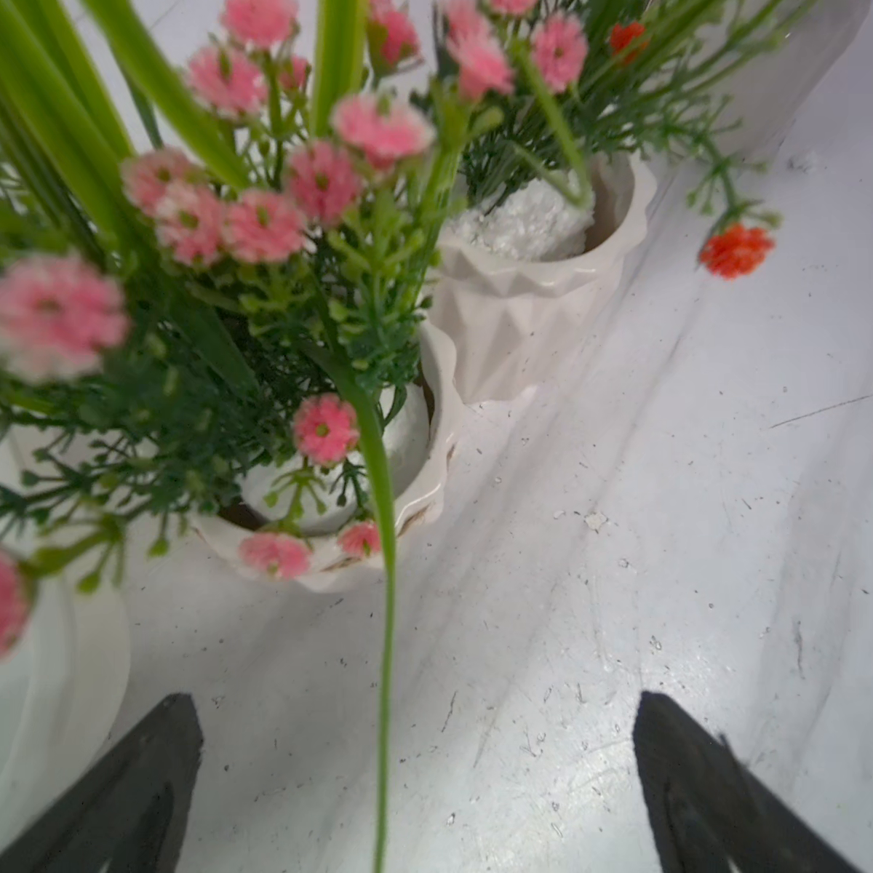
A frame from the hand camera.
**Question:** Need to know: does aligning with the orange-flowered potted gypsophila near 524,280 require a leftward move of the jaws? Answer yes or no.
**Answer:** no

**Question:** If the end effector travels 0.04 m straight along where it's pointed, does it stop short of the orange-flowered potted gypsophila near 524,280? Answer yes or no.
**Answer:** yes

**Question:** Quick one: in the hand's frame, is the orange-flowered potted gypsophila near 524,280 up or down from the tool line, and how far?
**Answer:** up 0.062 m

